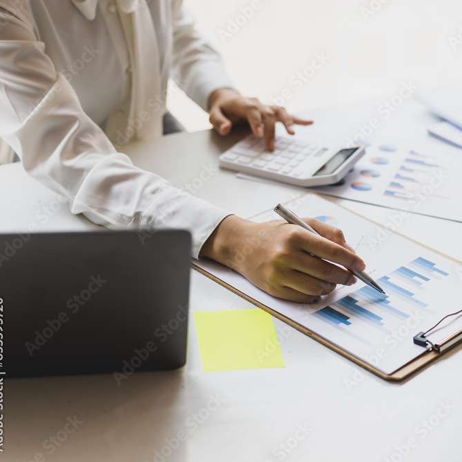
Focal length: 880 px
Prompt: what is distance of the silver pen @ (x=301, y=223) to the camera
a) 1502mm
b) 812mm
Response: b

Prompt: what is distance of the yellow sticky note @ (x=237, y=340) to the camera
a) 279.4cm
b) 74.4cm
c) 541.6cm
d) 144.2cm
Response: b

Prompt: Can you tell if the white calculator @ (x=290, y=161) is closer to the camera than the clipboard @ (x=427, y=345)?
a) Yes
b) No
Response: b

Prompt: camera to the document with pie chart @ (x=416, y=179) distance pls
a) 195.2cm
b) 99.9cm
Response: b

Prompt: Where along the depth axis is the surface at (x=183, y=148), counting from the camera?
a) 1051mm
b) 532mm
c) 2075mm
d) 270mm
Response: a

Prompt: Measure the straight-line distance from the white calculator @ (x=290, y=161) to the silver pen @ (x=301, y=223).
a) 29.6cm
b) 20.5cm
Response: b

